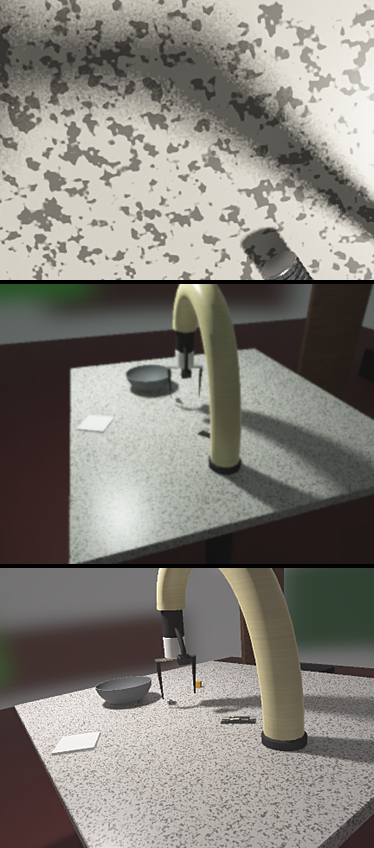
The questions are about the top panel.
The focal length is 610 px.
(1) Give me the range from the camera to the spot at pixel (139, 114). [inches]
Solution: 5.6 in
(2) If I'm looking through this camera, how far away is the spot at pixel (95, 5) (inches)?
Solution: 5.3 in
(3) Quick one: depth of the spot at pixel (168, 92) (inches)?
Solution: 5.5 in
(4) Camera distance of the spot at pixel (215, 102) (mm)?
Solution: 140 mm
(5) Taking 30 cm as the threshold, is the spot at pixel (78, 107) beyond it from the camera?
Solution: no
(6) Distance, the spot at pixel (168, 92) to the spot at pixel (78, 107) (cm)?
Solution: 2.1 cm
